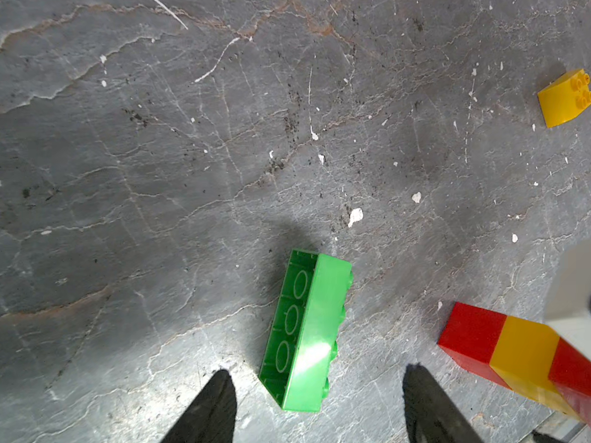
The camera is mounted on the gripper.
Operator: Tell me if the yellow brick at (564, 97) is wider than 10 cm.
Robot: No.
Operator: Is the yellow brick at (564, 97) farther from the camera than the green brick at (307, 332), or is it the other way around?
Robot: yellow brick
